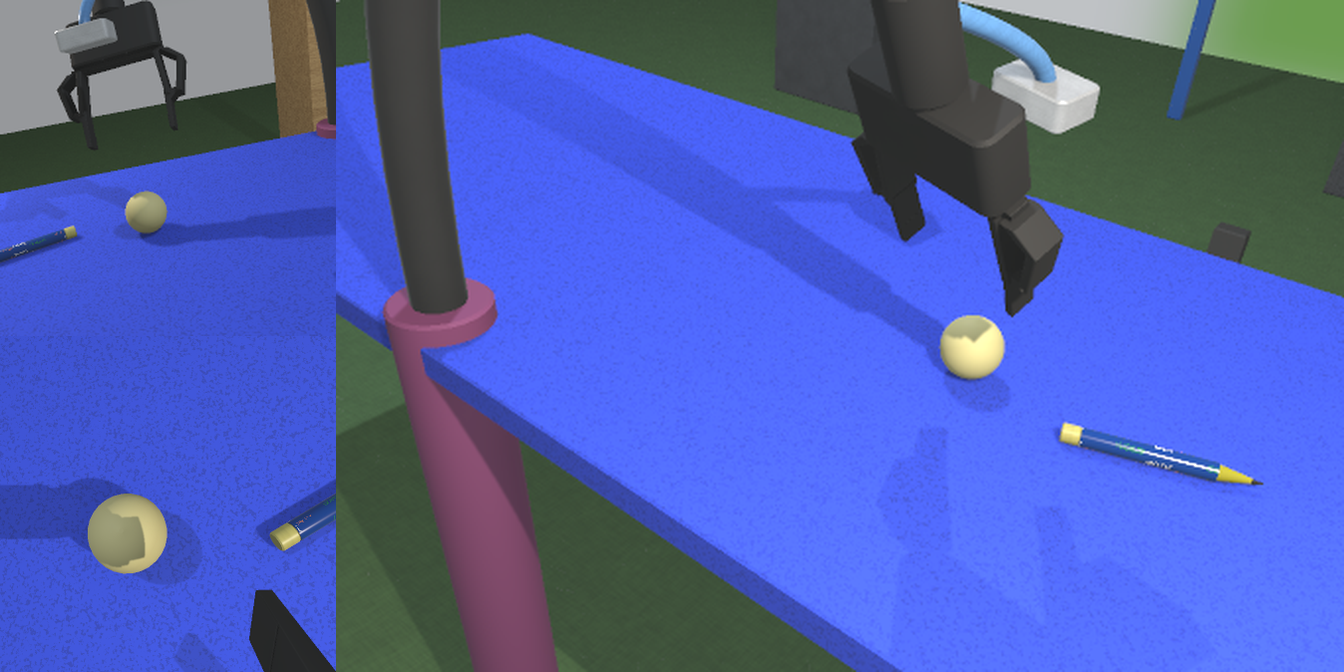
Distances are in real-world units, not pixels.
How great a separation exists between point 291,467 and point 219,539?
0.078 meters

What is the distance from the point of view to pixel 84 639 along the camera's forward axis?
0.752 ft

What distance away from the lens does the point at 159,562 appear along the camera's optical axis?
0.237 m

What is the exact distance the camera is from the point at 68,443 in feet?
0.824

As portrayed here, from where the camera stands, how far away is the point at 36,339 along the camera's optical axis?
0.870 ft

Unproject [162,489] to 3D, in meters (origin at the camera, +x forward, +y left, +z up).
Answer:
(0.245, 0.005, 0.012)

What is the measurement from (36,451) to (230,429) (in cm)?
16.0

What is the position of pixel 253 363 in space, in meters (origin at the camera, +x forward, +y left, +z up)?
(0.259, -0.069, 0.115)

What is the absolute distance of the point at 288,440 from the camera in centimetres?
24.9

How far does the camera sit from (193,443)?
25.0 cm

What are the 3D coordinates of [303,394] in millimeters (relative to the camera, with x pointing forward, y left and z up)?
(254, -106, 87)

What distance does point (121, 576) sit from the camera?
23.5 centimetres

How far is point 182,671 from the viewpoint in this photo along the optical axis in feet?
0.741

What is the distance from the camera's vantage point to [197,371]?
0.259 metres
